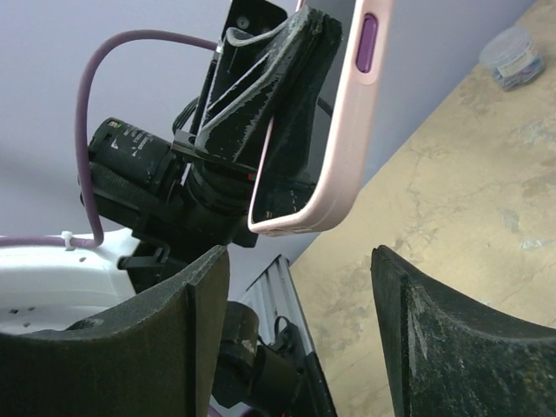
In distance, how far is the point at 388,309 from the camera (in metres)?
0.115

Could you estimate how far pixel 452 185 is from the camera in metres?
0.447

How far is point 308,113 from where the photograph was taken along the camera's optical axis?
0.134 m

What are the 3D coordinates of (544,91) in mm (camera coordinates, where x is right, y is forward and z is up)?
(311, 418, 137)

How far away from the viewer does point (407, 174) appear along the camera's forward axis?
1.783ft

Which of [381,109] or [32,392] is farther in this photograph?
[381,109]

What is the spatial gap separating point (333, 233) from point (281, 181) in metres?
0.482

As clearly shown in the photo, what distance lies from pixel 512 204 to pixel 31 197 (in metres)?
0.663

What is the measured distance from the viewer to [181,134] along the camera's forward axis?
194 mm

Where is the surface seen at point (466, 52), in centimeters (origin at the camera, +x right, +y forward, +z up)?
(30.7, 59.3, 25.4)

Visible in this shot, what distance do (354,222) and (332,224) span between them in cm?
48.6

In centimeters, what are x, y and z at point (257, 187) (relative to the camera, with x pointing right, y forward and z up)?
(-0.8, 16.3, 0.9)

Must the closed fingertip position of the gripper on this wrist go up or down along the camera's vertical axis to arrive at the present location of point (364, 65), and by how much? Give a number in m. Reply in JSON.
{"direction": "up", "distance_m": 0.058}

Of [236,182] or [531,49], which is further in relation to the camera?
[531,49]

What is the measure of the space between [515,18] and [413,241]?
17.04 inches

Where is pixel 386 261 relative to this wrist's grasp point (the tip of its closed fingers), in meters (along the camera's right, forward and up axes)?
(0.026, -0.029, 0.001)

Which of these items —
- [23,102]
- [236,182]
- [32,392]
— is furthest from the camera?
[23,102]

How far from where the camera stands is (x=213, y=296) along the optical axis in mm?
120

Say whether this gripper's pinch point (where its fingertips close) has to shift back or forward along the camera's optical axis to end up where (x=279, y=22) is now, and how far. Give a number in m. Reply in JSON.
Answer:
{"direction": "forward", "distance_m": 0.123}

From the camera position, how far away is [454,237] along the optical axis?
39.2 centimetres

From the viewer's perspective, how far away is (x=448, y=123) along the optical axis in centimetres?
53.8

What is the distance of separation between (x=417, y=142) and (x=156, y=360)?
1.873 ft

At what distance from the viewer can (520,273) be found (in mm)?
306

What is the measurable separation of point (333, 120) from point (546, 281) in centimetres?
28.0

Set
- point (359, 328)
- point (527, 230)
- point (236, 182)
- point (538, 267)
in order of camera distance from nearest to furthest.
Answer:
1. point (236, 182)
2. point (538, 267)
3. point (527, 230)
4. point (359, 328)

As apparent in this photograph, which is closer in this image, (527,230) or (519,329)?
(519,329)

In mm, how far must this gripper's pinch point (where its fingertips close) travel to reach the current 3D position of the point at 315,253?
472
